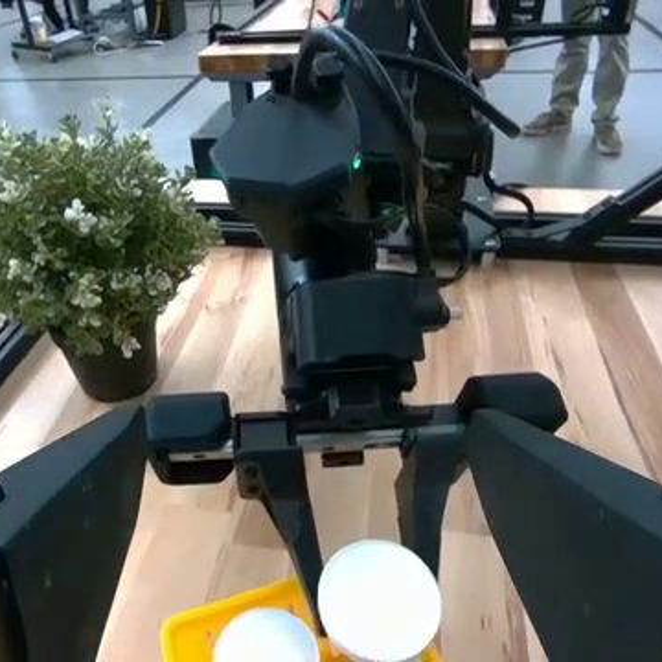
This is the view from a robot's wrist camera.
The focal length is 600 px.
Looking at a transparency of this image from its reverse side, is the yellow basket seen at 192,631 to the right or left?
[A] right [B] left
A
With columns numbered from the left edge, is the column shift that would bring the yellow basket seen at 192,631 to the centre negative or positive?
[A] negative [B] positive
B
